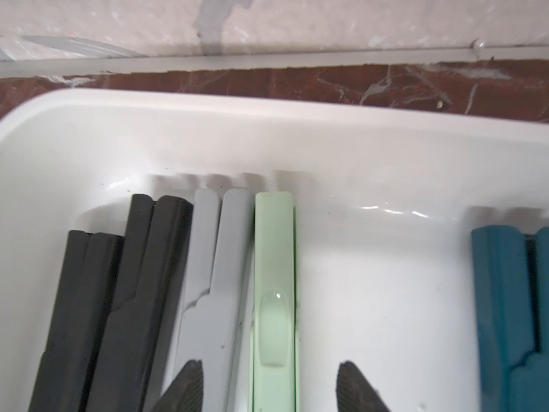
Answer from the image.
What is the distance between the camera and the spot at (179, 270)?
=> about 16 cm
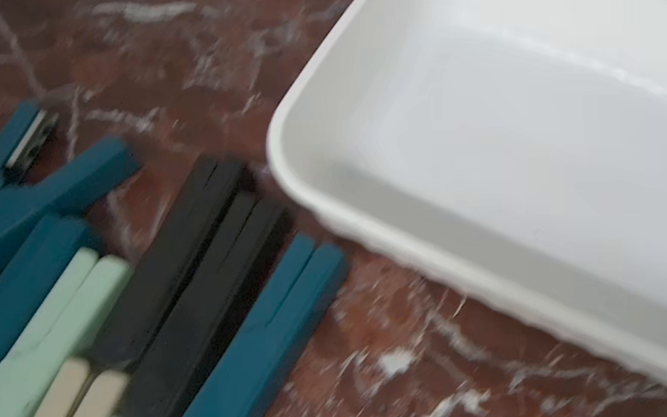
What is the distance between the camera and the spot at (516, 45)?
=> about 41 cm
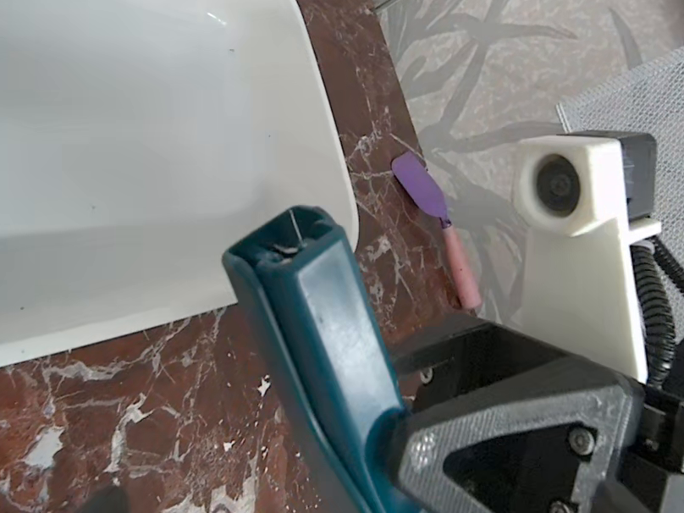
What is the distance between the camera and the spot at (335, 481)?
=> about 15 cm
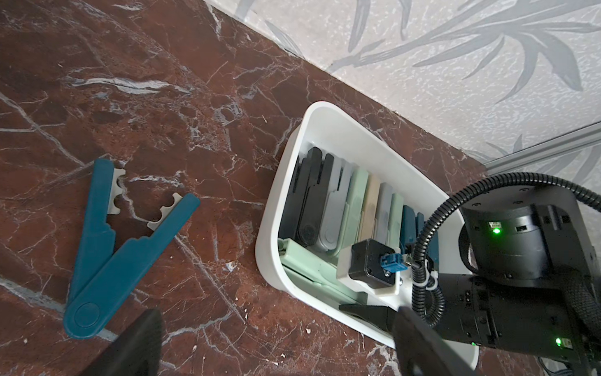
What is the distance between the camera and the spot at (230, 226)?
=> about 33 cm
